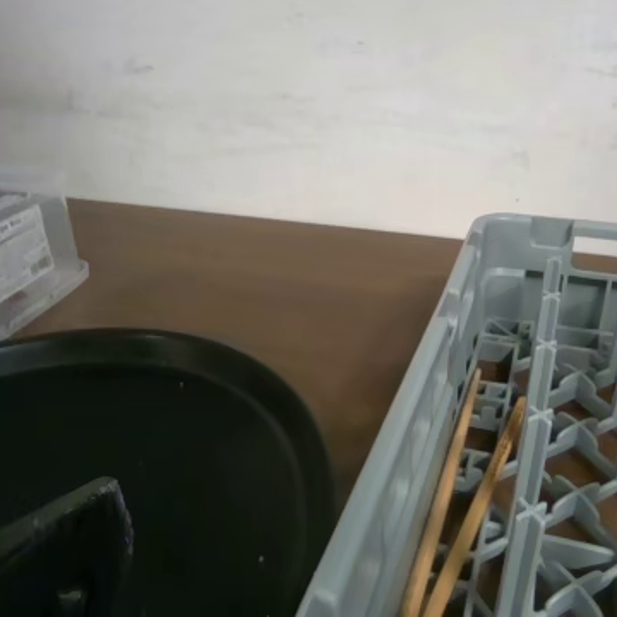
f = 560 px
Relative to my fingers, the wooden chopstick near (429, 545) is on my right.
The range from the camera to the wooden chopstick near (429, 545) is 25.7 centimetres.
